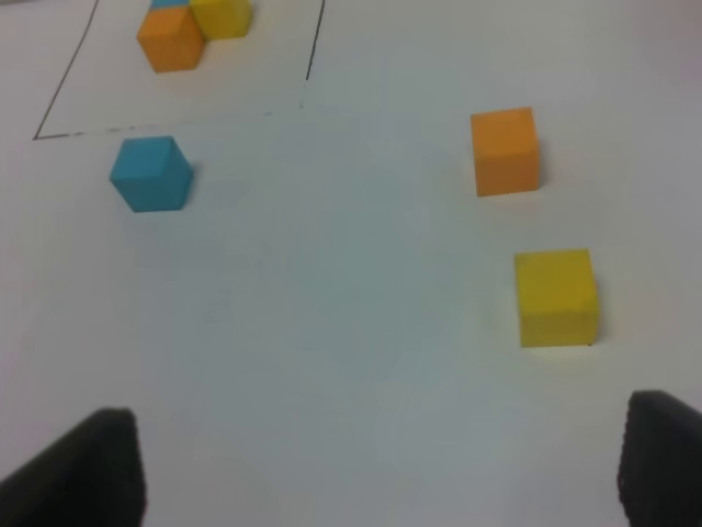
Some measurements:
<question>Compare the depth of the spot at (x=187, y=189) and the spot at (x=71, y=363); which is closer to the camera?</question>
<answer>The spot at (x=71, y=363)</answer>
<question>Estimate the depth separation of the spot at (x=138, y=324) relative to the spot at (x=406, y=441). [inches] Round it. Spell it out.</question>
<answer>Three inches</answer>
<question>Guess how far the spot at (x=491, y=267) is from the lens. [inches] Round it. Spell it out.</question>
<answer>Seventeen inches</answer>
<question>How far does the spot at (x=227, y=449) lie from the point of view of this shot? [inches] Round it. Spell it out.</question>
<answer>Fifteen inches</answer>
<question>Tell me the distance from the viewpoint to the spot at (x=143, y=261). [inches] Round it. Spell it out.</question>
<answer>Nineteen inches</answer>
<question>how far is the spot at (x=143, y=261) from the spot at (x=138, y=324) in real life
[inches] Round it. Spell it out.</question>
<answer>Two inches</answer>
<question>I need the actual distance from the spot at (x=406, y=441) to the spot at (x=187, y=189), not the on-screen one. [inches] Round it. Spell it out.</question>
<answer>Eleven inches</answer>
